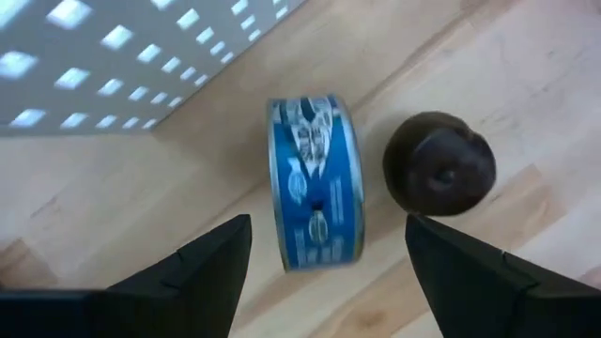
Tell me the actual length of the blue can near 314,155. In centimeters, please. Roughly is fine. Answer: 7 cm.
To grasp the blue can near 314,155, what opening width is needed? In centimeters, please. Roughly is fine. Answer: 3 cm.
Who's closer to the camera, the dark round fruit near 439,158 or the blue can near 314,155? Answer: The blue can.
